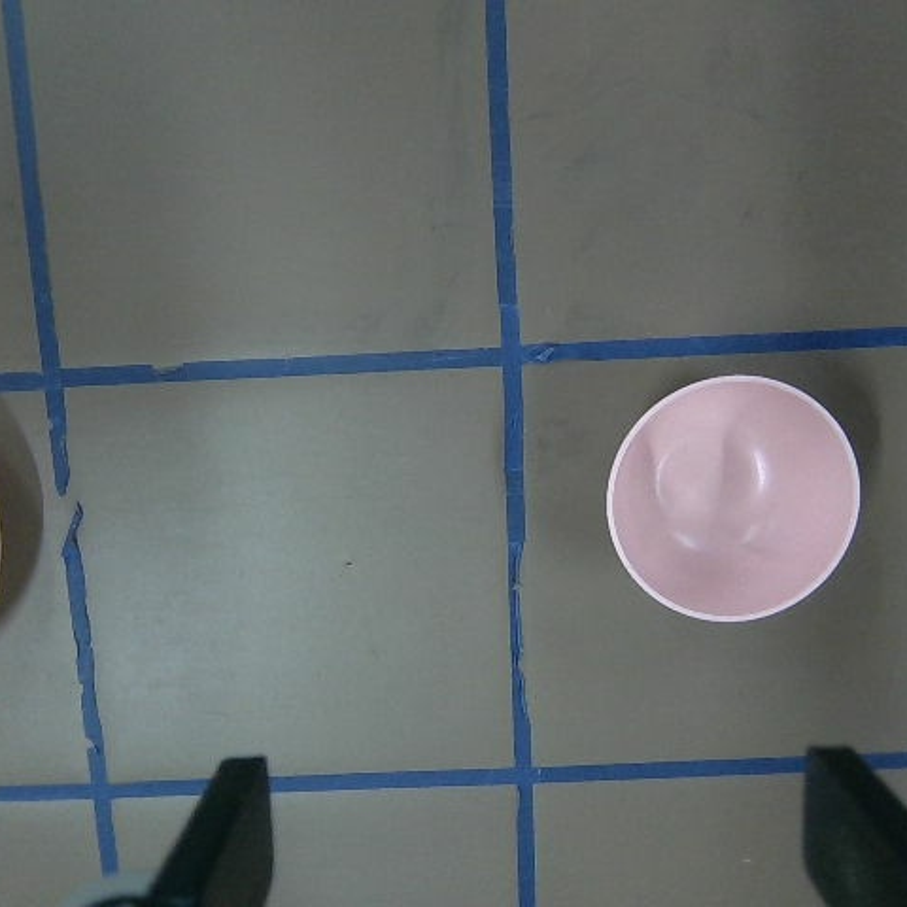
**Question:** Does the bowl at (x=734, y=492) lie to the left of the gripper?
[1] Yes
[2] No
**Answer:** 2

**Question:** Looking at this image, if the gripper moves 160 millimeters forward, will the fingertips stop short of the bowl at (x=734, y=492)?
[1] No
[2] Yes
**Answer:** 2

